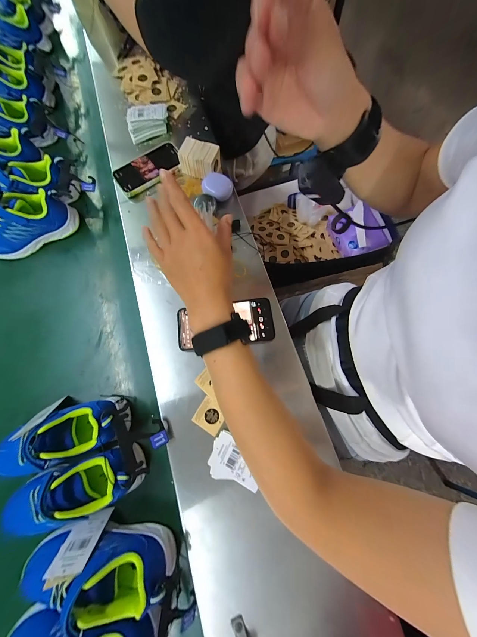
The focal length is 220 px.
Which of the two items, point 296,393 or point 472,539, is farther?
point 296,393

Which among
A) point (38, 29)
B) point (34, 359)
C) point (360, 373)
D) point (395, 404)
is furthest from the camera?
point (38, 29)

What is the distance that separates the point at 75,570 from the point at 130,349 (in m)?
0.283

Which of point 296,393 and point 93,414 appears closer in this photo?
point 93,414

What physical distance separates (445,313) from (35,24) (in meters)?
1.220

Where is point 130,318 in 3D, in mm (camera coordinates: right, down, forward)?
(-199, 0, 407)

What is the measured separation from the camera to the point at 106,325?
0.420 meters

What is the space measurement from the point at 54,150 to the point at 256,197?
531mm

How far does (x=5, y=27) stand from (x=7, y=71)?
0.188 metres

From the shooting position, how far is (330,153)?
243 millimetres

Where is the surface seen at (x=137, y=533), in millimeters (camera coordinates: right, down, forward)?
(-143, 303, 313)

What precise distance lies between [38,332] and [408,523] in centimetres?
58.3

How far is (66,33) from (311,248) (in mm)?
1608

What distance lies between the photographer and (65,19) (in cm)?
100.9

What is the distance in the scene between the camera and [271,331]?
0.367 metres

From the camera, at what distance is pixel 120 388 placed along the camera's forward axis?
39.2cm

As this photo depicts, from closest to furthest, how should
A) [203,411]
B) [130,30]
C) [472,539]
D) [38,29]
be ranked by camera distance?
[472,539], [203,411], [130,30], [38,29]

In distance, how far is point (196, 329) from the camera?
22.9 cm

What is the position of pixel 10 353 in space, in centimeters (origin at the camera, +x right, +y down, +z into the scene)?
(-42.5, 6.4, 41.4)

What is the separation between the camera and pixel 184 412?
804 mm

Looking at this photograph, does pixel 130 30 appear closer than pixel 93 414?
No

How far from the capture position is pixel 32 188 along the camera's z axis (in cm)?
44.6

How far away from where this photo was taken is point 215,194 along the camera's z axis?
1.424ft
